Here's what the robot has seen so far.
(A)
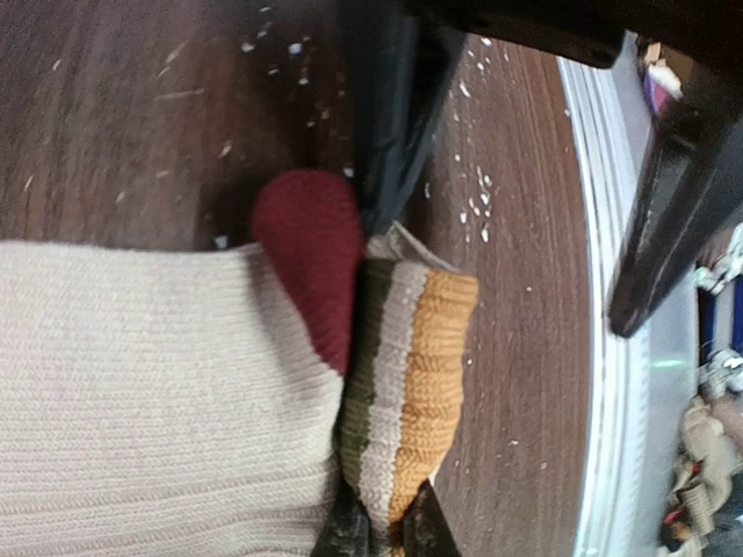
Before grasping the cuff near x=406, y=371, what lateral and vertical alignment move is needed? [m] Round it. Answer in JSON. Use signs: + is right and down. {"right_m": 0.00, "down_m": -0.04}
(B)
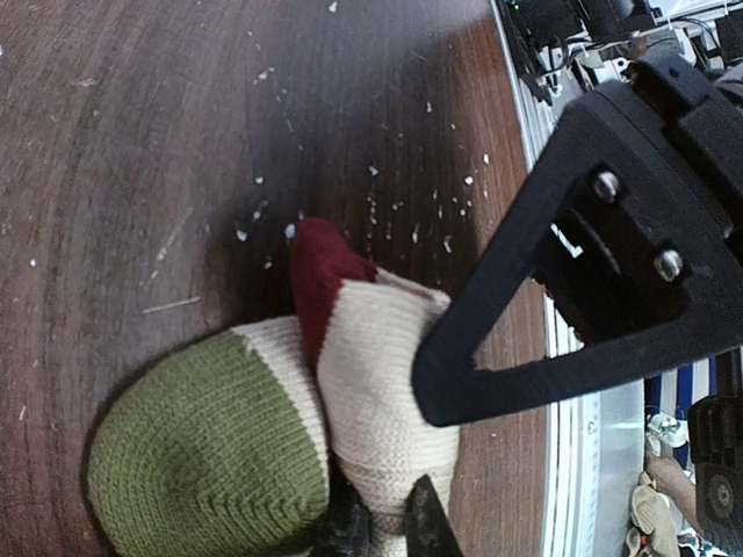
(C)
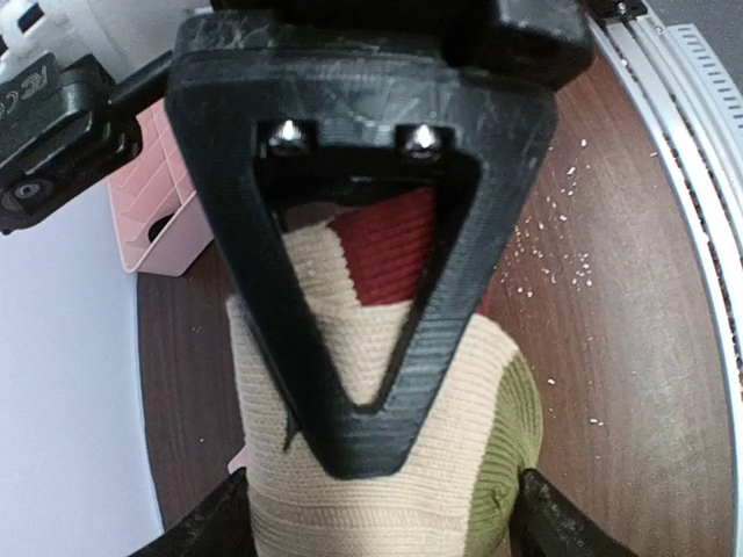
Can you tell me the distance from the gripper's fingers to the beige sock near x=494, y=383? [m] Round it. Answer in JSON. {"answer_m": 0.04}
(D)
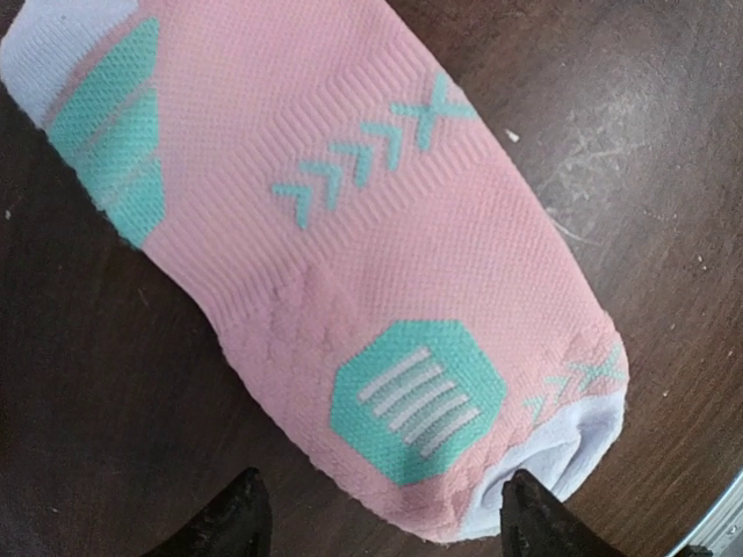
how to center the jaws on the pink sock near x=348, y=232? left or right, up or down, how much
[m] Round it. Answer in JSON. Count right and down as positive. {"right_m": -0.01, "down_m": -0.06}
